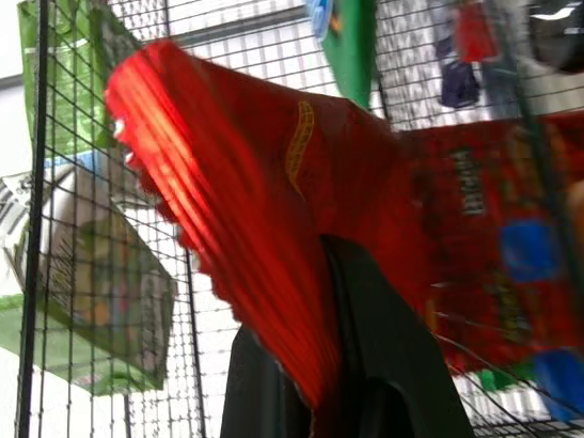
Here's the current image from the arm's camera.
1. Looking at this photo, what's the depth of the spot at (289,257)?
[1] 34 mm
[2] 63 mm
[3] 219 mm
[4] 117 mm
[2]
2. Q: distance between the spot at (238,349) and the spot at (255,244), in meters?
0.018 m
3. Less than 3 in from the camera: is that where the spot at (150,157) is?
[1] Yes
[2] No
[1]
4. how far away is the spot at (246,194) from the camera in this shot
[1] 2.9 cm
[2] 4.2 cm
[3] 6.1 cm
[3]
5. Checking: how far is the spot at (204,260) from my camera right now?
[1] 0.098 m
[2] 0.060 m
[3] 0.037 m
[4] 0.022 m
[2]
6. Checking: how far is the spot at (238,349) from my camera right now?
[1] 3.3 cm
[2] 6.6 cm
[2]
